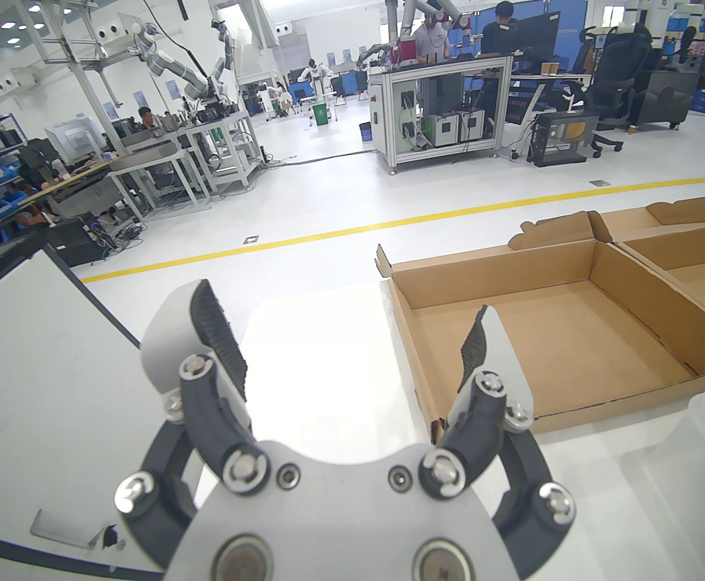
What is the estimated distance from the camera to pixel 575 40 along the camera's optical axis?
2641 mm

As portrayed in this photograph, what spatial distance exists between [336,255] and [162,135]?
3.05 metres

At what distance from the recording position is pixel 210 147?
353.8cm

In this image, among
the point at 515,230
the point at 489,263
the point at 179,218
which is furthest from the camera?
the point at 179,218

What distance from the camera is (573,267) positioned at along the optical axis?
15.20 inches

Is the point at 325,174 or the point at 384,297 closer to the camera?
the point at 384,297

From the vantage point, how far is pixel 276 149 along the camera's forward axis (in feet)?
15.23

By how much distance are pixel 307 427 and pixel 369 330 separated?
0.16m

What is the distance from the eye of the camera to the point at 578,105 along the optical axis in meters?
2.51

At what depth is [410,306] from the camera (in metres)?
0.41

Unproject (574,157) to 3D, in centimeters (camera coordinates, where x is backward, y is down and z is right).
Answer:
(-237.2, -131.5, 221.0)

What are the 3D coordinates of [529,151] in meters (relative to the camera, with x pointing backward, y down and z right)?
(-2.572, -1.457, 1.880)

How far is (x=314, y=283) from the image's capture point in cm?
168.0

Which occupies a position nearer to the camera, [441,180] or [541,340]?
[541,340]

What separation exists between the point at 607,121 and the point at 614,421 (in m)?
3.81

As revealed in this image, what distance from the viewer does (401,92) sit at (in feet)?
8.15

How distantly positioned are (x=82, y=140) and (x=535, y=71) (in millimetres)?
4969

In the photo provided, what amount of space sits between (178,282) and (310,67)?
6.39 meters

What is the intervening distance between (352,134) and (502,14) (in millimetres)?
2694

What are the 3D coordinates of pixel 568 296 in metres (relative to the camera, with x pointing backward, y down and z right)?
(-0.376, 0.002, 0.331)

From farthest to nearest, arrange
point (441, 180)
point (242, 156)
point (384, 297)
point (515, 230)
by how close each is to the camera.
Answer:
1. point (242, 156)
2. point (441, 180)
3. point (515, 230)
4. point (384, 297)

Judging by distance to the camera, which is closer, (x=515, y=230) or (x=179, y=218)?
(x=515, y=230)

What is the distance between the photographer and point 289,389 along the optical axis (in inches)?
13.37
